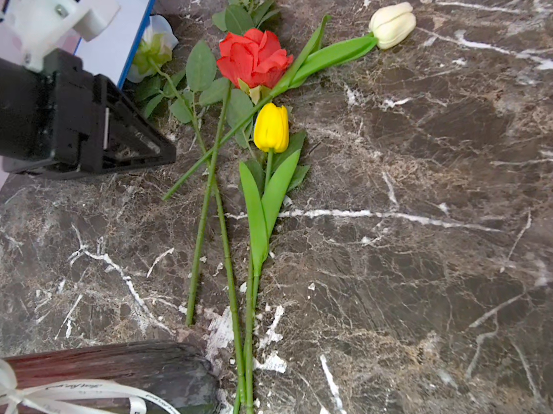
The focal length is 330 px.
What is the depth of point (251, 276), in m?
0.319
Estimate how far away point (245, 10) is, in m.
0.425
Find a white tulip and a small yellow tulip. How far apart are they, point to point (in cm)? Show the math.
White tulip: at (391, 26), depth: about 33.7 cm
Small yellow tulip: at (269, 136), depth: about 33.2 cm
Difference across the image: about 16.2 cm
Depth difference = 33.7 - 33.2 = 0.5 cm
Distance = sqrt(difference across the image^2 + depth difference^2) = sqrt(16.2^2 + 0.5^2) = 16.2 cm
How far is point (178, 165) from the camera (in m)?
0.407
